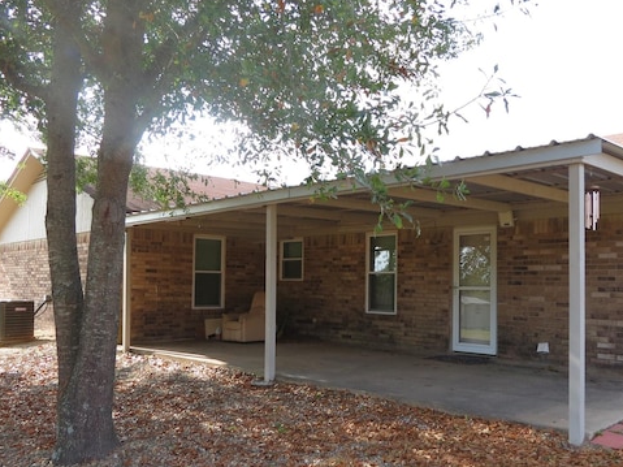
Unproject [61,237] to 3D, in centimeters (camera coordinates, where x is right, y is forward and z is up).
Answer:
(-219, 510, -4)

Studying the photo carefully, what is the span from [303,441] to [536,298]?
15.7ft

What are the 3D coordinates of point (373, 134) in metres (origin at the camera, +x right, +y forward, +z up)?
(0.49, 4.45, 0.77)

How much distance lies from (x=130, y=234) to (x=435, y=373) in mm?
6557

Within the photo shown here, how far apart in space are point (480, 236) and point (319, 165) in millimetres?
5102

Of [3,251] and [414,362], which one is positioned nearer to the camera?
[414,362]

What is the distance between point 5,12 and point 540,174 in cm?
589

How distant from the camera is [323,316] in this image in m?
11.8

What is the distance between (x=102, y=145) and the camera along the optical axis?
5050 mm

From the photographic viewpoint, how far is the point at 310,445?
16.4ft

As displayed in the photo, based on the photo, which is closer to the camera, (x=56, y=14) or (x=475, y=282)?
(x=56, y=14)

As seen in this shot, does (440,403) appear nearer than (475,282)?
Yes

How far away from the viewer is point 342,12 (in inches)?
188

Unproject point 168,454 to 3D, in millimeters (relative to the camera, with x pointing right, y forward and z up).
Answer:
(-1246, 4911, -1931)

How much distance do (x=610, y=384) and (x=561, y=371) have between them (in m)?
0.93

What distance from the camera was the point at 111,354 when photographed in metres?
4.99

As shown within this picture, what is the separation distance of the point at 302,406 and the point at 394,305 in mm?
4410

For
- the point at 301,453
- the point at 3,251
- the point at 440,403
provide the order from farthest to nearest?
the point at 3,251 → the point at 440,403 → the point at 301,453

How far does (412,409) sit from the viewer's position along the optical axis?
6008 mm

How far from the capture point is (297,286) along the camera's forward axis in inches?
491

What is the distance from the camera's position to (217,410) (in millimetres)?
6401

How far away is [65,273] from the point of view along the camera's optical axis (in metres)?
5.05

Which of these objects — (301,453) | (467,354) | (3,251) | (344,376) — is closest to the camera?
(301,453)
